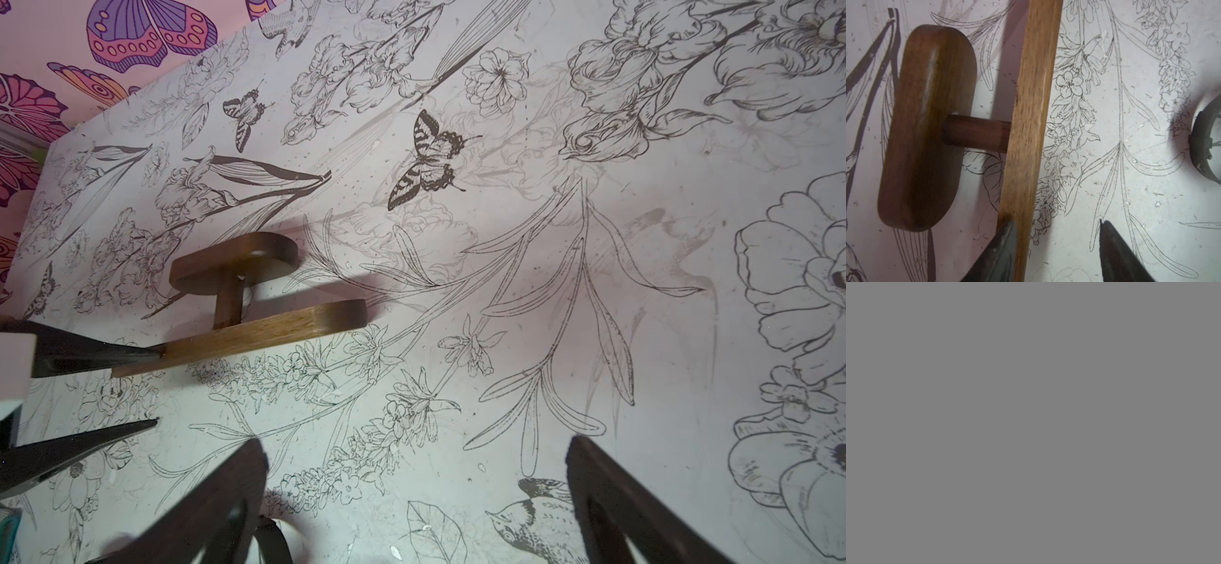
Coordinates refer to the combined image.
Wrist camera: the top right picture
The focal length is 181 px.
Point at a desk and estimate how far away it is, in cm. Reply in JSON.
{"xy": [1144, 194], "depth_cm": 14.4}
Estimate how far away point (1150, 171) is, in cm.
14.5
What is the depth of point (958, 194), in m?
0.15
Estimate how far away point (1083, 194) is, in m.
0.15
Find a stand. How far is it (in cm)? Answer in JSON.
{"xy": [927, 126], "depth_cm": 10.6}
